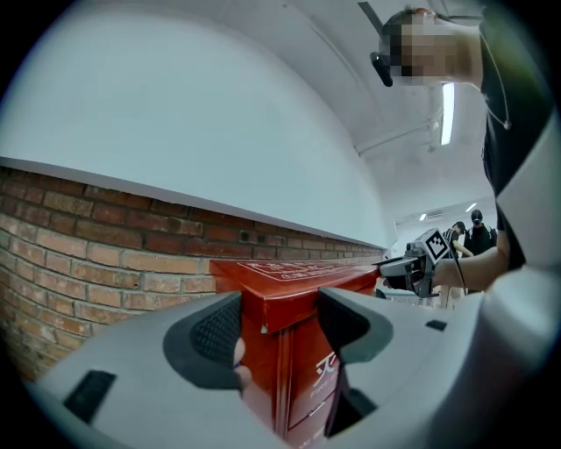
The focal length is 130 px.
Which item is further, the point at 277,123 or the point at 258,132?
the point at 277,123

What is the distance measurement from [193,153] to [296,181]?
0.396 metres

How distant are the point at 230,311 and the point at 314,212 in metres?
0.554

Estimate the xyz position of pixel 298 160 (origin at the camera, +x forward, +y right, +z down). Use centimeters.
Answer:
(58.7, 8.4, -30.1)

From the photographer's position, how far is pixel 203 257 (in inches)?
15.23

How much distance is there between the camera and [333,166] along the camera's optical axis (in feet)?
2.910

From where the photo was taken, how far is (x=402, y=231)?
12.567ft

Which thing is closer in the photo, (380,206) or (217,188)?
(217,188)

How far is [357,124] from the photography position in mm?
1565

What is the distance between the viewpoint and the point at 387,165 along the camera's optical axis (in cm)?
234.6

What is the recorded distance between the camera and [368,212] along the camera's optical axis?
1434 mm

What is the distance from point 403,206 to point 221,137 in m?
3.751

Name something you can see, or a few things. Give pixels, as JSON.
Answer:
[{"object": "lid", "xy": [298, 275]}]

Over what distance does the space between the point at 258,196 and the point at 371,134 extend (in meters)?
2.493

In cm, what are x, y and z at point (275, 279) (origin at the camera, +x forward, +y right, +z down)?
(13.5, -0.5, 5.9)

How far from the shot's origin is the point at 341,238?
0.863 metres

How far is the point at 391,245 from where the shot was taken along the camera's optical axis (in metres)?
2.518

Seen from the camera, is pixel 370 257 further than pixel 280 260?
Yes
